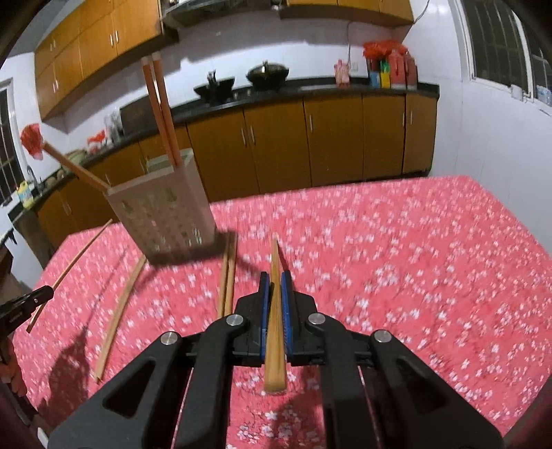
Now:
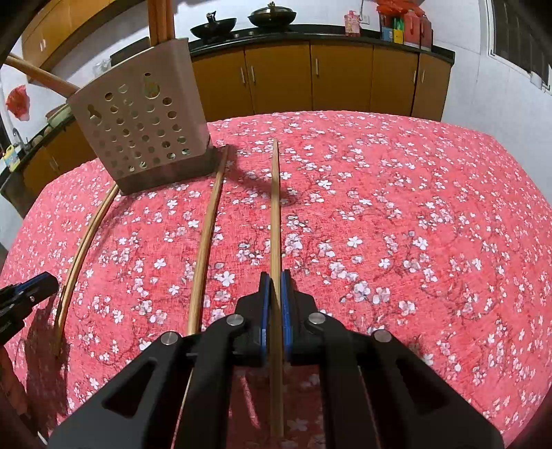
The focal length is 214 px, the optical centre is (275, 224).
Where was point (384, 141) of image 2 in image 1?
[352, 217]
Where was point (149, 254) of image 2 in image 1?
[178, 313]
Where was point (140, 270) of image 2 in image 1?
[172, 324]
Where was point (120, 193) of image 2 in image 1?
[147, 263]
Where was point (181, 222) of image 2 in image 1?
[200, 293]
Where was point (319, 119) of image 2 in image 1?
[301, 201]
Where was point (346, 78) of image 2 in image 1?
[339, 131]
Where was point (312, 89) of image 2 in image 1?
[308, 146]
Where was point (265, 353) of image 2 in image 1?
on the gripper
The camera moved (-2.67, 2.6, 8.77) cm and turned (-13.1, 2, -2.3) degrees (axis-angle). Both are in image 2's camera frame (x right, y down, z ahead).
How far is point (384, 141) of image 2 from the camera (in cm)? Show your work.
Same point in image 1: (352, 217)
Lens distortion: too large to triangulate
Depth by eye ≈ 23.6 cm
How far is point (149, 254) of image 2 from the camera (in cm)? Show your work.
Same point in image 1: (178, 313)
Lens distortion: too large to triangulate
Depth by eye ≈ 15.3 cm
